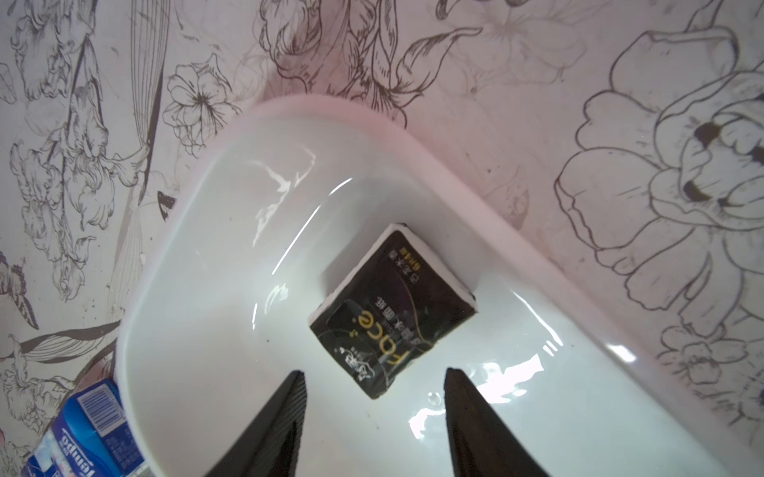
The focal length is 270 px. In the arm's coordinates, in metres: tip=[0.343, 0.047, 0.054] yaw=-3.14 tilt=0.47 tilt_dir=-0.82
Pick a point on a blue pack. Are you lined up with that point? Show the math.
Blue pack: pixel (88, 446)
Going straight down, the gripper lands at: (392, 355)
Gap right in the image ≈ -0.236 m
Gap up in the image ≈ -0.115 m
Image right, in the arm's axes = (cos(yaw), sin(yaw)) = (cos(-3.14), sin(-3.14)) = (-1.000, -0.002)
Image up, in the arm's axes = (-sin(yaw), cos(yaw)) = (0.002, -1.000)
Move = gap right × image right + gap up × image up = -0.236 × (-1.000, -0.002) + (-0.115) × (0.002, -1.000) = (0.236, 0.115) m
New position = tip + move = (0.343, 0.047) + (0.236, 0.115) = (0.579, 0.162) m
Length of the move = √(0.236² + 0.115²) = 0.263 m
Lined up (within 0.02 m)? 0.263 ≥ 0.02, so no
